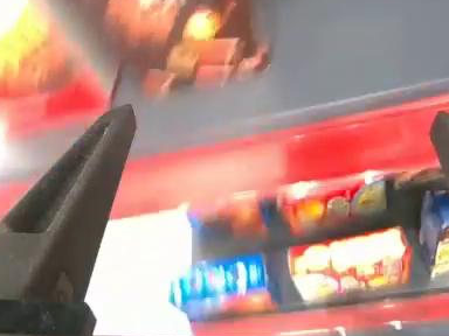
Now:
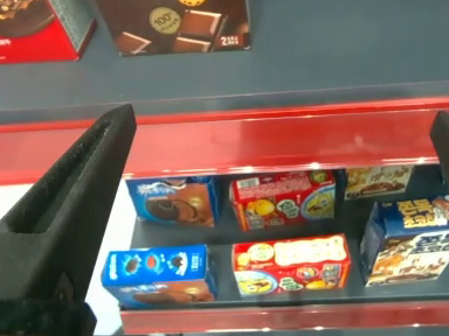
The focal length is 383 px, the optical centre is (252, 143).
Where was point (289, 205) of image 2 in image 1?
[339, 203]
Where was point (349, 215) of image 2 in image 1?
[403, 204]
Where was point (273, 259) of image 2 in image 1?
[330, 260]
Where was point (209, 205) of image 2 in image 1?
[260, 213]
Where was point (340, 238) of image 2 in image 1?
[397, 231]
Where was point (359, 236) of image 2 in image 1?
[416, 226]
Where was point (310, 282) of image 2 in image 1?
[372, 279]
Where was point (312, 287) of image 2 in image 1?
[375, 283]
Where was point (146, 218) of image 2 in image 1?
[202, 232]
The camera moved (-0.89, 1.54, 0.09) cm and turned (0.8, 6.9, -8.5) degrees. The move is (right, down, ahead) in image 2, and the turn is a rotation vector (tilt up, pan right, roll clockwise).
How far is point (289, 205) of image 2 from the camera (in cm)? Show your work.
Match in image 1: (339, 203)
Lens distortion: small
Without the rotation = (339, 203) rotated by (-0.8, -6.9, 8.5) degrees = (282, 216)
Shift in y = 216 - 205 = 11 px
Pixels from centre = 216 - 143 = 73 px
Depth = (focal length × move down - pixels from centre × move ahead) / shift = (383 × 1.54 - 73 × 0.09) / 11 = (589.82 - 6.57) / 11 = 583.25 / 11 = 53.0 cm
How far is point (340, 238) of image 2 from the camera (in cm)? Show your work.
Match in image 1: (397, 231)
Lens distortion: small
Without the rotation = (397, 231) rotated by (-0.8, -6.9, 8.5) degrees = (333, 250)
Shift in y = 250 - 238 = 12 px
Pixels from centre = 250 - 143 = 107 px
Depth = (focal length × move down - pixels from centre × move ahead) / shift = (383 × 1.54 - 107 × 0.09) / 12 = (589.82 - 9.63) / 12 = 580.19 / 12 = 48.3 cm
